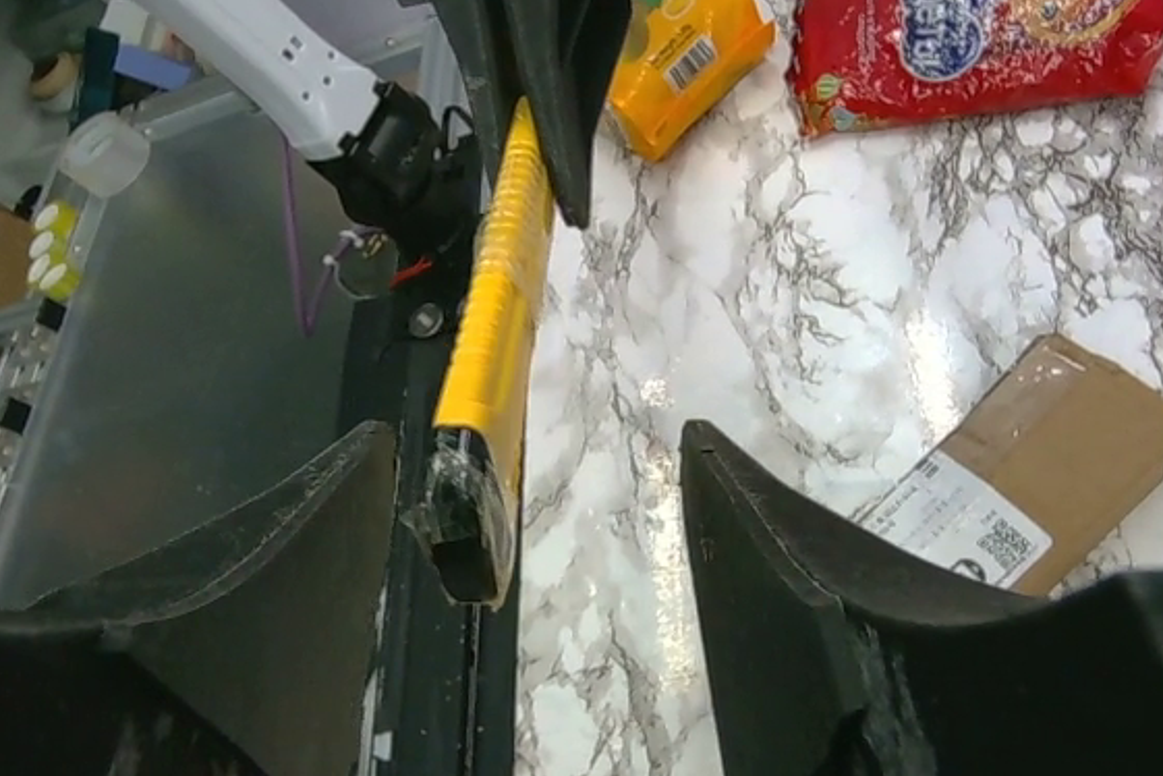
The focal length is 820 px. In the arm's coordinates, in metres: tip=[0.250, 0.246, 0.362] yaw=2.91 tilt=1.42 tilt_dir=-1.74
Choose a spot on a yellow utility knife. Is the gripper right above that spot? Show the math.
Yellow utility knife: pixel (465, 521)
Spot straight below the gripper: (536, 441)
Gap right in the image ~ -0.003 m
Gap up in the image ~ -0.020 m
Image right, in the arm's axes = (cos(yaw), sin(yaw)) = (cos(2.91), sin(2.91)) = (-0.973, 0.230)
Image up, in the arm's axes = (-sin(yaw), cos(yaw)) = (-0.230, -0.973)
Move = gap right * image right + gap up * image up = -0.003 * (-0.973, 0.230) + (-0.020) * (-0.230, -0.973) = (0.008, 0.019) m
New position = tip + move = (0.250, 0.246) + (0.008, 0.019) = (0.258, 0.265) m
Distance to move = sqrt(0.008**2 + 0.019**2) = 0.021 m
Lined up (within 0.02 m)? 0.021 >= 0.02, so no
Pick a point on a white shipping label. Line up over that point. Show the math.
White shipping label: pixel (944, 515)
Spot straight below the gripper: (536, 441)
Gap right in the image ~ 0.087 m
Gap up in the image ~ 0.059 m (measured in the arm's xy plane; from this camera angle, the point appears below the landing spot)
Image right, in the arm's axes = (cos(yaw), sin(yaw)) = (cos(2.91), sin(2.91)) = (-0.973, 0.230)
Image up, in the arm's axes = (-sin(yaw), cos(yaw)) = (-0.230, -0.973)
Move = gap right * image right + gap up * image up = 0.087 * (-0.973, 0.230) + 0.059 * (-0.230, -0.973) = (-0.098, -0.037) m
New position = tip + move = (0.250, 0.246) + (-0.098, -0.037) = (0.152, 0.209) m
Distance to move = sqrt((-0.098)**2 + (-0.037)**2) = 0.105 m
Lined up before moving (within 0.02 m)? 0.105 >= 0.02, so no
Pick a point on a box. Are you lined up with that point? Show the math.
Box: pixel (1058, 453)
Spot straight below the gripper: (536, 441)
Gap right in the image ~ 0.139 m
Gap up in the image ~ 0.080 m
Image right, in the arm's axes = (cos(yaw), sin(yaw)) = (cos(2.91), sin(2.91)) = (-0.973, 0.230)
Image up, in the arm's axes = (-sin(yaw), cos(yaw)) = (-0.230, -0.973)
Move = gap right * image right + gap up * image up = 0.139 * (-0.973, 0.230) + 0.080 * (-0.230, -0.973) = (-0.154, -0.046) m
New position = tip + move = (0.250, 0.246) + (-0.154, -0.046) = (0.096, 0.200) m
Distance to move = sqrt((-0.154)**2 + (-0.046)**2) = 0.161 m
Lined up (within 0.02 m)? 0.161 >= 0.02, so no
